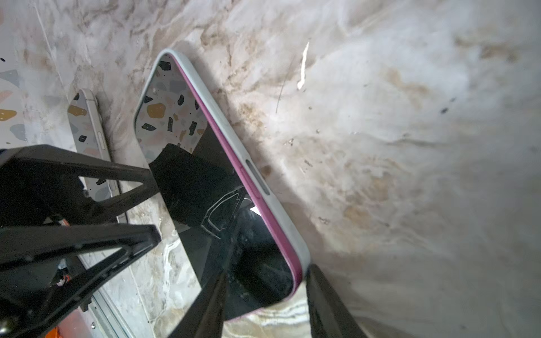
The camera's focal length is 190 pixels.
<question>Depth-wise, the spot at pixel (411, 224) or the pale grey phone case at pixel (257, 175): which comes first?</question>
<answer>spot at pixel (411, 224)</answer>
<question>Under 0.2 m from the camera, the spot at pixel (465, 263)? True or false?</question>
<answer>True.</answer>
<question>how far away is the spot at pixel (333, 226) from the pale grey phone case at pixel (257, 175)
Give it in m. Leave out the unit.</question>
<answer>0.043</answer>
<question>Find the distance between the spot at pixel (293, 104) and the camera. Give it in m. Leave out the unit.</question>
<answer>0.090</answer>
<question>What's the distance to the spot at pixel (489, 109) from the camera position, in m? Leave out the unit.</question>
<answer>0.058</answer>
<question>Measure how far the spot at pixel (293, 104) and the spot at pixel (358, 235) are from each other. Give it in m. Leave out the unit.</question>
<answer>0.062</answer>
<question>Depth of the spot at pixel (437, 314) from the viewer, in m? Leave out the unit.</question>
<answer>0.071</answer>
